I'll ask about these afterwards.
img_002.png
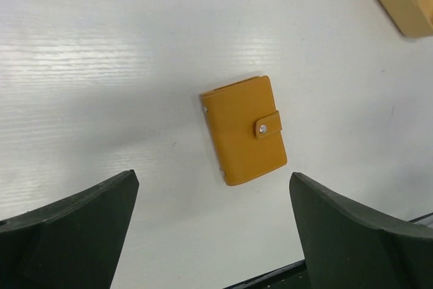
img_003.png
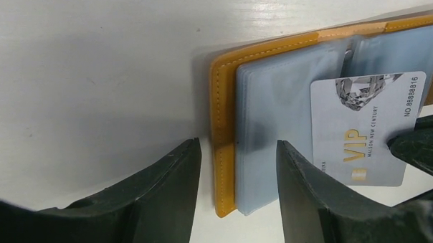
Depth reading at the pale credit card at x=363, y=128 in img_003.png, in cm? About 17.1 centimetres.
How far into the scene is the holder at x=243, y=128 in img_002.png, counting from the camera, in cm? Somewhere near 27.3 centimetres.
